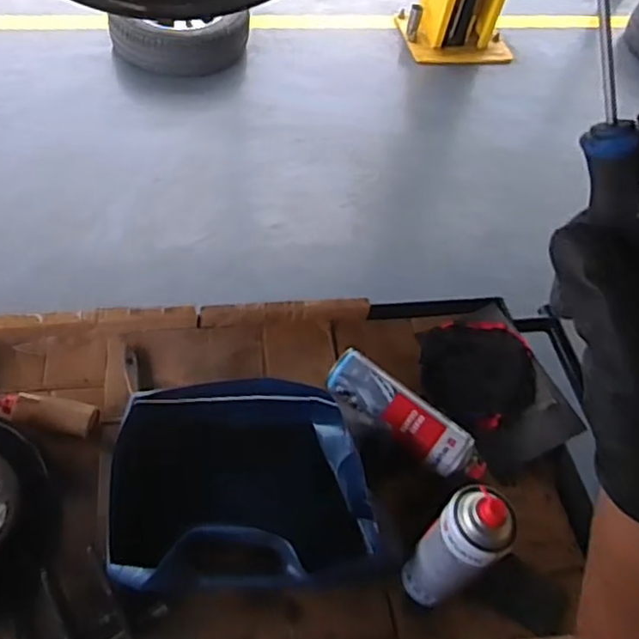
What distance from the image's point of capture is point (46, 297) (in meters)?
1.96

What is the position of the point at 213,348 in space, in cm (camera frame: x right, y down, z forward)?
(-15.6, 4.1, 92.2)

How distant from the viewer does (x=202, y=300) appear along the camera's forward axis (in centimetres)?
195.3

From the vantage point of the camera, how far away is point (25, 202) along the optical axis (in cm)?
220.1

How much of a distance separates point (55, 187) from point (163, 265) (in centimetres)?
65.8

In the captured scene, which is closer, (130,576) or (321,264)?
(130,576)

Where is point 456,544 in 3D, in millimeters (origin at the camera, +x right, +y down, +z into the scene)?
(132, 217, 654)

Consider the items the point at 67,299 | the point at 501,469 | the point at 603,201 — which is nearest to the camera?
the point at 603,201

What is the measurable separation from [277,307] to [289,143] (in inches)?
68.24

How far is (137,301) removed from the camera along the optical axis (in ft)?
6.41

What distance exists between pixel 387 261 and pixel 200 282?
23.96 inches

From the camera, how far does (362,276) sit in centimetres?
204.2

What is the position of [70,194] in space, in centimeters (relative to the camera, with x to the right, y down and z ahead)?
(-93.8, -47.1, 229.8)

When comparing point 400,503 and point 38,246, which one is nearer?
point 400,503

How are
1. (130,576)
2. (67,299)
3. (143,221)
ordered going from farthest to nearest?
1. (143,221)
2. (67,299)
3. (130,576)

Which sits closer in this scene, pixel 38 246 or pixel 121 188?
pixel 38 246

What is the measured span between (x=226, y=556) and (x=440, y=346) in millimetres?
435

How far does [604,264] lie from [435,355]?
727 mm

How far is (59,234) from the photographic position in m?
2.10

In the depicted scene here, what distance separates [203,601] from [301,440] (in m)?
0.23

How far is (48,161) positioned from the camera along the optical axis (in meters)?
2.43

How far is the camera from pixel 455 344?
96.1 centimetres

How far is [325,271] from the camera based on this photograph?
2009mm
